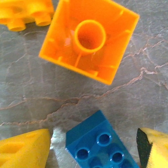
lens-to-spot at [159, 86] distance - 107 mm
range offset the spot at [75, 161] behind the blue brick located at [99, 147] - 23 mm
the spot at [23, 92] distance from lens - 97 mm
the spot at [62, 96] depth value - 100 mm
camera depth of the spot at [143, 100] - 108 mm
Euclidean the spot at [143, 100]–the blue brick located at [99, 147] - 51 mm
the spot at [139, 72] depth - 104 mm
